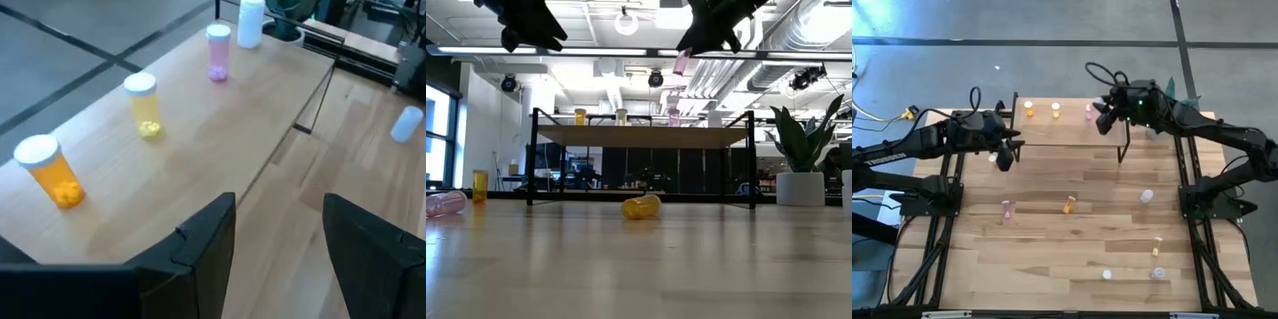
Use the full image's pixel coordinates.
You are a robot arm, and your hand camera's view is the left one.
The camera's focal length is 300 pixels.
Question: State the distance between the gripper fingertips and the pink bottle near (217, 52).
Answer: 27.3cm.

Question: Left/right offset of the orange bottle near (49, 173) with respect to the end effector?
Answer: Left: 15.6cm.

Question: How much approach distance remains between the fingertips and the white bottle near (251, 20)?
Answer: 33.2cm.

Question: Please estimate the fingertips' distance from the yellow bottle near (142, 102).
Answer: 19.9cm.

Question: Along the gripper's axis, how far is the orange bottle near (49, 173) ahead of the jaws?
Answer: 9.2cm.

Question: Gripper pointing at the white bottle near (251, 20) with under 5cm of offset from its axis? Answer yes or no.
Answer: No.

